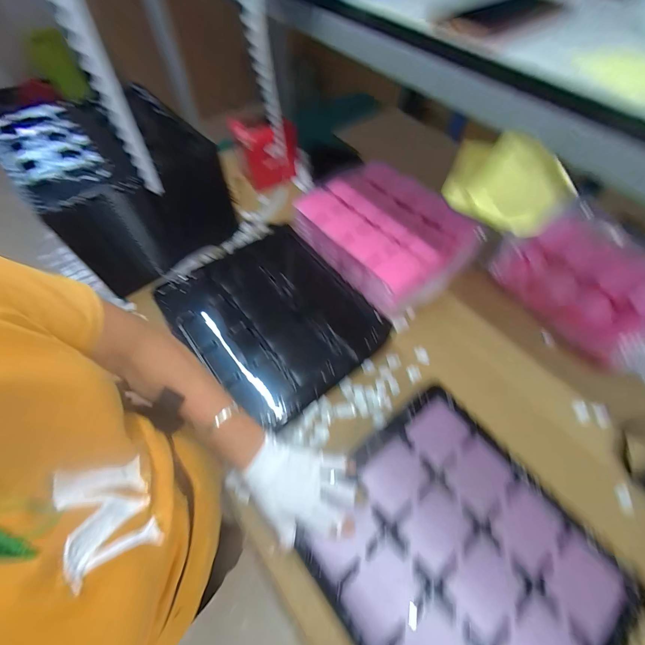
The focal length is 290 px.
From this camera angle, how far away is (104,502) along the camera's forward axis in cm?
19.9

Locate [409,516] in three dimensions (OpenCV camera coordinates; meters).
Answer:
(0.127, 0.281, 0.421)

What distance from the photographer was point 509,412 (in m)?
0.557

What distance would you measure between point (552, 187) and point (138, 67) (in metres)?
0.996

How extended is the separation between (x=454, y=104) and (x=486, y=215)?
120 millimetres

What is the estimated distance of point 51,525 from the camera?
6.54 inches

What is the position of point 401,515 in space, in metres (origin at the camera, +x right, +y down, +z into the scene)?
(0.115, 0.280, 0.422)

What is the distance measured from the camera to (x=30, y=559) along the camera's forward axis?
0.150 m

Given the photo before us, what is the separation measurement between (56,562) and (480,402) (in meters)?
0.621

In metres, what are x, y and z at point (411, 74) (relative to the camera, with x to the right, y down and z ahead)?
(0.095, -0.264, 0.309)

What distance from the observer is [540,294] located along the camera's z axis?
0.671 metres

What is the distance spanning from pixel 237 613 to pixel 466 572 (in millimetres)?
1111

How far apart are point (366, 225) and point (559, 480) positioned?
59.9cm

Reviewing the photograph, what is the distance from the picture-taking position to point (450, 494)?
43.0 centimetres

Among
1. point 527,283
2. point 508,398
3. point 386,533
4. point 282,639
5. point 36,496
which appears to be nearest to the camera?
point 36,496

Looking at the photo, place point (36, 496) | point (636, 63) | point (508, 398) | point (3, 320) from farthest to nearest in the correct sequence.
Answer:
point (508, 398) → point (636, 63) → point (3, 320) → point (36, 496)

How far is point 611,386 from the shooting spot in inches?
23.05

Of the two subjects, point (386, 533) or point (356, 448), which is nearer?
point (386, 533)

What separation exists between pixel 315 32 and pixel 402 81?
15.4 cm

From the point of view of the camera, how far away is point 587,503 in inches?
18.71

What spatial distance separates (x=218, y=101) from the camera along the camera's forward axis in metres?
0.927

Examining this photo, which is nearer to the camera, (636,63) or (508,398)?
(636,63)

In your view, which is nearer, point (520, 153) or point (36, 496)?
point (36, 496)
